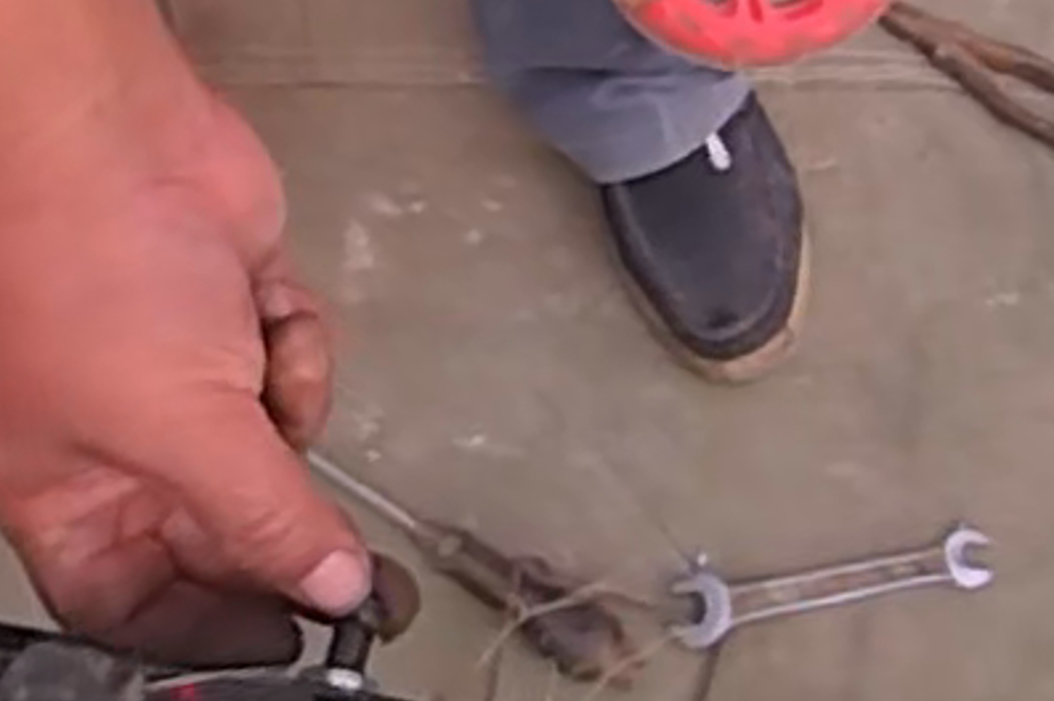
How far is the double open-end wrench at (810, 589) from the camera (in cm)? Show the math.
Edges: (669, 616), (993, 567)
Physical size parallel to the image plane ~ 15.9 cm
Apparent size = sqrt((993 - 669)**2 + (616 - 567)**2) = 328 px
Focal length ~ 1630 px
Depth = focal length * physical size / apparent size = 1630 * 15.9 / 328 = 79.0 cm
